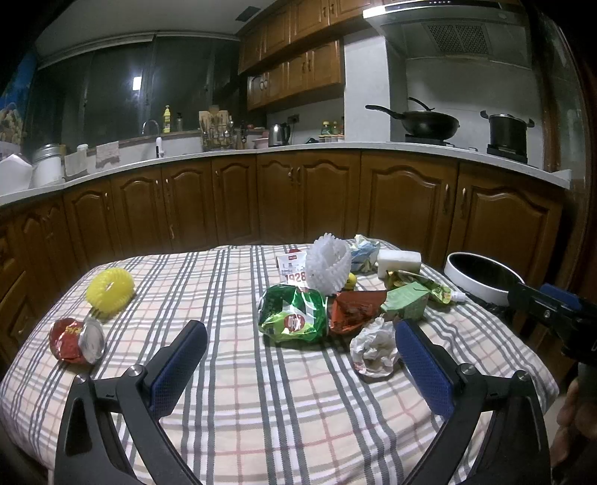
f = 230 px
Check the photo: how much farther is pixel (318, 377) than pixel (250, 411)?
about 4.1 centimeters
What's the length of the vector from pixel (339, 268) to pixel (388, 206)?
about 77.7 centimeters
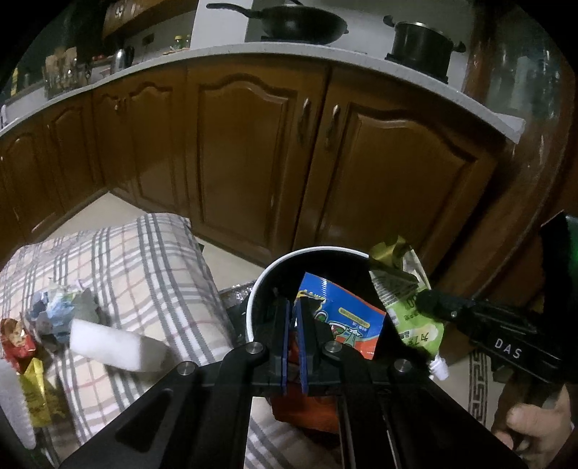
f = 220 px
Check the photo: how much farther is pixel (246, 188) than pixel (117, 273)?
about 47.7 centimeters
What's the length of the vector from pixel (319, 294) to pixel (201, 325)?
about 11.6 centimeters
